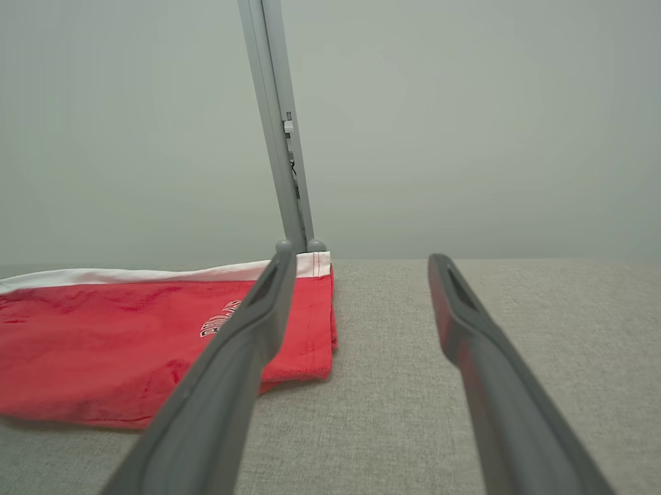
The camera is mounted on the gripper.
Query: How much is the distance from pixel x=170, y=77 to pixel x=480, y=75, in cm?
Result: Close to 53.3 centimetres.
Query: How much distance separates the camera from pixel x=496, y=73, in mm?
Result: About 496 millimetres from the camera.
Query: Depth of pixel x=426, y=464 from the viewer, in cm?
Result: Estimated at 18.1 centimetres.
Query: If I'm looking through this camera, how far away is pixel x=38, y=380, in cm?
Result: 24.2 centimetres, roughly.
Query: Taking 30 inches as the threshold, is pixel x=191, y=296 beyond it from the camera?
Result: No.
